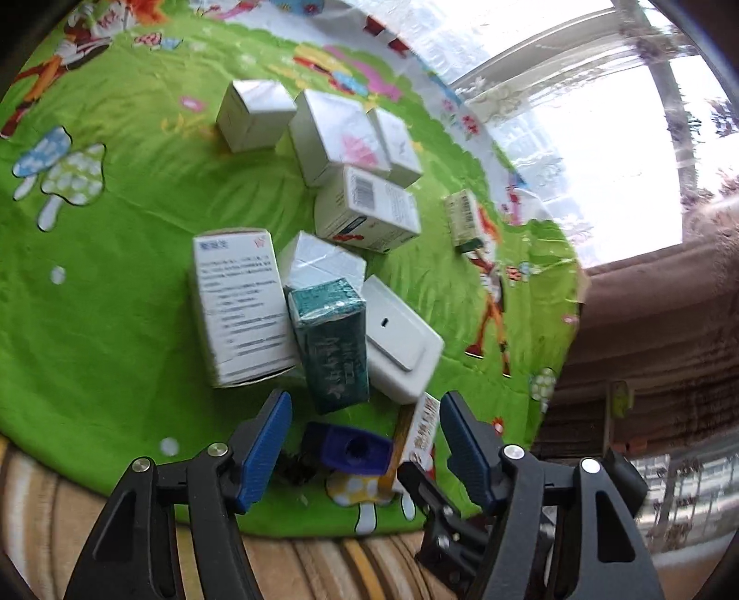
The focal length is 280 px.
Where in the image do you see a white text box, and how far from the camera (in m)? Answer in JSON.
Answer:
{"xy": [238, 305], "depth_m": 0.114}

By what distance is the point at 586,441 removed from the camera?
1.119m

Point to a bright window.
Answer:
[601,116]

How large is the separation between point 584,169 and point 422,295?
588mm

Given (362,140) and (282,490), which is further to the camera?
(362,140)

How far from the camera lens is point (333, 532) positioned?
151mm

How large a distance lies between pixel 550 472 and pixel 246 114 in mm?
230

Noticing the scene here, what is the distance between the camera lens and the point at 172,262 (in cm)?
13.1

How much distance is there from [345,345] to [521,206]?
532 mm

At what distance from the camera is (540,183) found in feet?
1.650

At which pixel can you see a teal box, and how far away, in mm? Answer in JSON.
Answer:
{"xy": [330, 344], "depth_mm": 122}

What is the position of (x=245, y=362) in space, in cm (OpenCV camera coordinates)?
(-5.0, 1.8, 11.1)

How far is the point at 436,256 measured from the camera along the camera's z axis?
28.8cm

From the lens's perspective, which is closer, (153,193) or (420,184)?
(153,193)

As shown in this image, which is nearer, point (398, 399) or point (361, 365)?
point (361, 365)

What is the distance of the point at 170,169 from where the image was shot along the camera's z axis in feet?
0.436

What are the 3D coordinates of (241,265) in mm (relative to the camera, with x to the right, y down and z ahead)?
(-55, -24, 119)

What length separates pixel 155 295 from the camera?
12.2 centimetres

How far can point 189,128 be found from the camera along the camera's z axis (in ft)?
0.468

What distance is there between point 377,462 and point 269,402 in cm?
9.2
